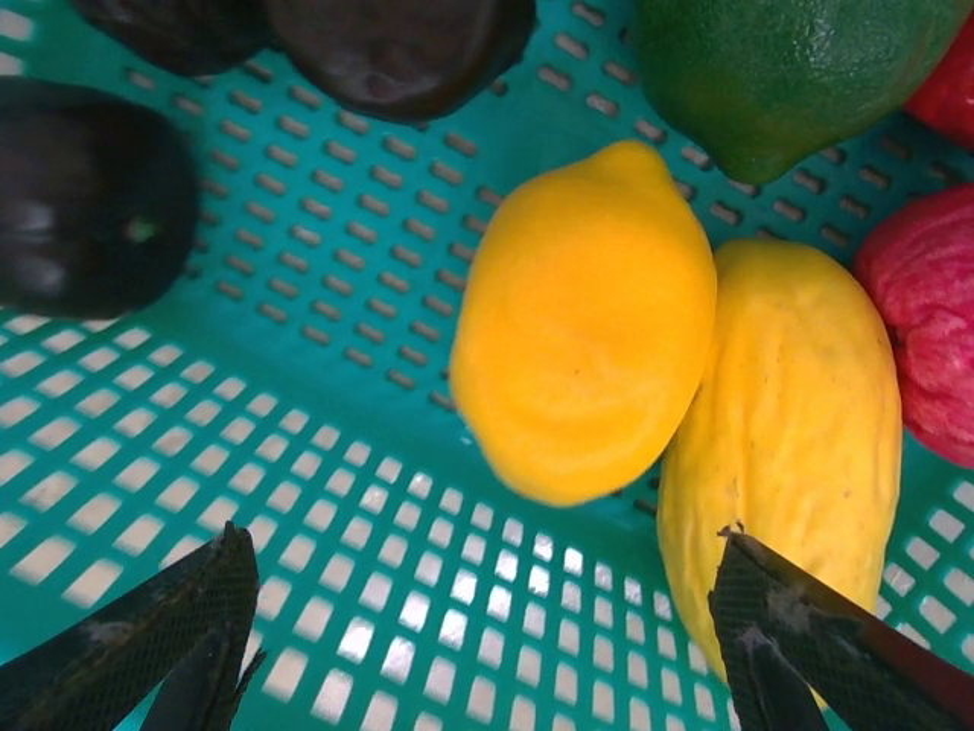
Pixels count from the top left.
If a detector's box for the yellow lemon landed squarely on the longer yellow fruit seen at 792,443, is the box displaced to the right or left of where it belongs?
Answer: right
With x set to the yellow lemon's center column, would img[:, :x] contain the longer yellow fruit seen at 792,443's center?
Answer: no
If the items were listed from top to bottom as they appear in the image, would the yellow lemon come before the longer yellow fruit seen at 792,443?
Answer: yes
